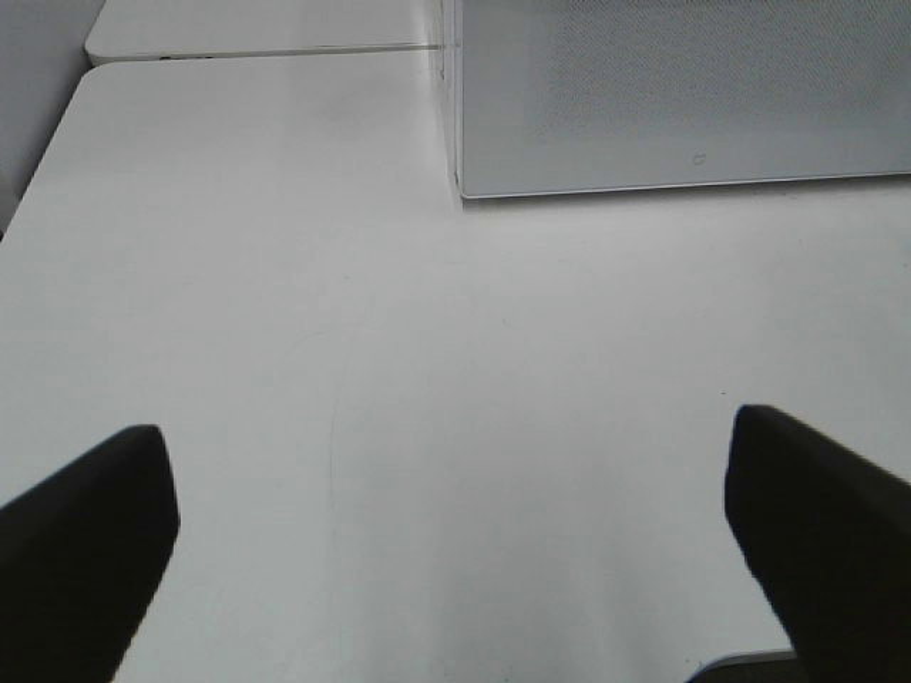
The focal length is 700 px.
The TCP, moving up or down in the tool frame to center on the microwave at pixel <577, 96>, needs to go 0.040 m up.
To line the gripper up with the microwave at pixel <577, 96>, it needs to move 0.088 m to the right.
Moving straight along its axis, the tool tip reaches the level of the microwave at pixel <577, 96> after 0.383 m.
